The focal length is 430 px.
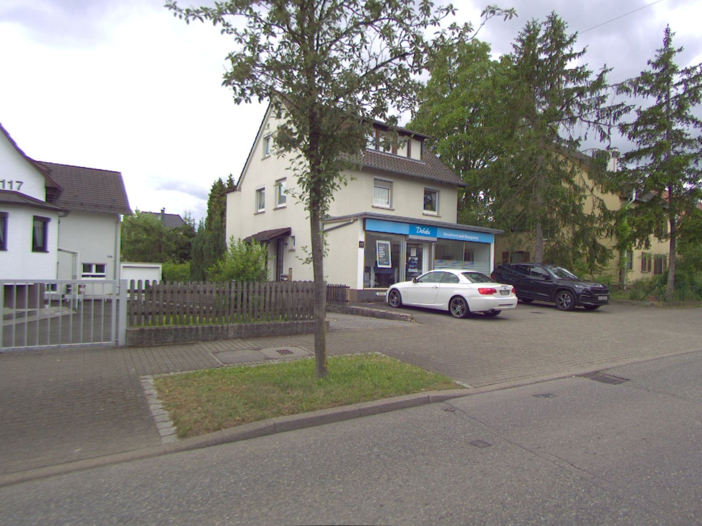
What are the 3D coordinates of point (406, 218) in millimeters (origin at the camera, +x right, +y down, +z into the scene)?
(2188, -1692, 16982)

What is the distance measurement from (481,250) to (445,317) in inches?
380

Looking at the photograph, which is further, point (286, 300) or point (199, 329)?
point (286, 300)

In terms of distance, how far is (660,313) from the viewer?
50.8 feet

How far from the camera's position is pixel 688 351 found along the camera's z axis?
29.4 ft

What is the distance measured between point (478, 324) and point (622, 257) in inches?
888

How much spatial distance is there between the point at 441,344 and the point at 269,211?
14740 millimetres

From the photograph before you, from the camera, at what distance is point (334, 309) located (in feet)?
47.8

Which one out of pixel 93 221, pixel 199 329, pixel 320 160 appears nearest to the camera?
pixel 320 160

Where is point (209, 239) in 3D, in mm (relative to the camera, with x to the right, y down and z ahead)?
(-8111, -1312, 24523)

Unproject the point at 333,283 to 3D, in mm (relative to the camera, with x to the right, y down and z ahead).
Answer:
(-620, 667, 14714)

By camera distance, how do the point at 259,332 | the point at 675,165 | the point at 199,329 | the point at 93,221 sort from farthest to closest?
1. the point at 93,221
2. the point at 675,165
3. the point at 259,332
4. the point at 199,329

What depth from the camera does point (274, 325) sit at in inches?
352

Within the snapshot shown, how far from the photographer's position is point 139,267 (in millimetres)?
32643

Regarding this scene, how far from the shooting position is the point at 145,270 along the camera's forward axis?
32.9m

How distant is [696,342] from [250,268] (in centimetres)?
1047

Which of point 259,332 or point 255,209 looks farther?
point 255,209

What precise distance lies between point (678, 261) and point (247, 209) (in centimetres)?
2369

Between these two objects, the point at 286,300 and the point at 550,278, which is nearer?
the point at 286,300

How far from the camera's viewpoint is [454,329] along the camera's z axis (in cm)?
1029

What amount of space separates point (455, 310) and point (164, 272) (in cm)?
2640

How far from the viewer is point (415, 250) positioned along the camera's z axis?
69.7ft

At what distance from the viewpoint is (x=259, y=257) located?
11532 mm
